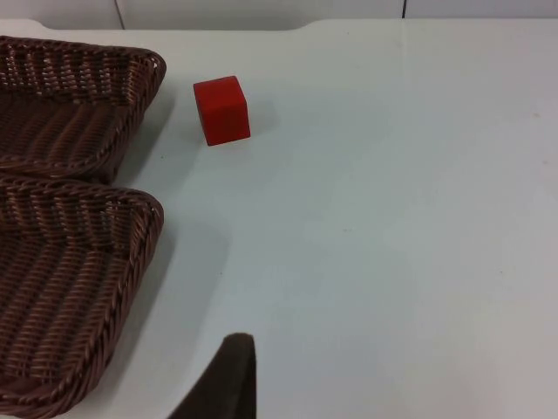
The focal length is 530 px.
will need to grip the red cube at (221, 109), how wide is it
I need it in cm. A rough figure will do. 5 cm
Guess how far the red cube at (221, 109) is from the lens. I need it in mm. 550 mm
